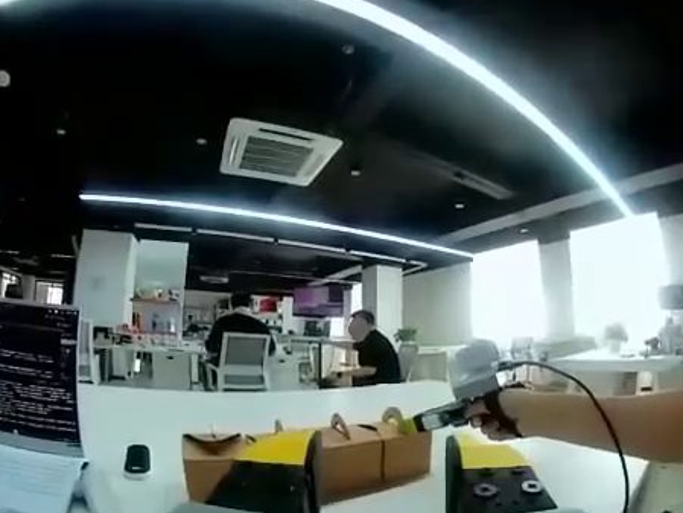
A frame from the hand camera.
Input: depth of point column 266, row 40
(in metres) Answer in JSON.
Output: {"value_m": 1.84}
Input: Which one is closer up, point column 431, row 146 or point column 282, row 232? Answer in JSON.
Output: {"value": "point column 431, row 146"}
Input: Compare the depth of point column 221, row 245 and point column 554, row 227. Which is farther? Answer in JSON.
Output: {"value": "point column 221, row 245"}
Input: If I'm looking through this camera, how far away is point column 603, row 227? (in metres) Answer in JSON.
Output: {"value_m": 3.60}
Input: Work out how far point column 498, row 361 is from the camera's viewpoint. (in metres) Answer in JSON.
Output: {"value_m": 0.38}
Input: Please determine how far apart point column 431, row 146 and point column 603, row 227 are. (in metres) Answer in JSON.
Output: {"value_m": 3.06}
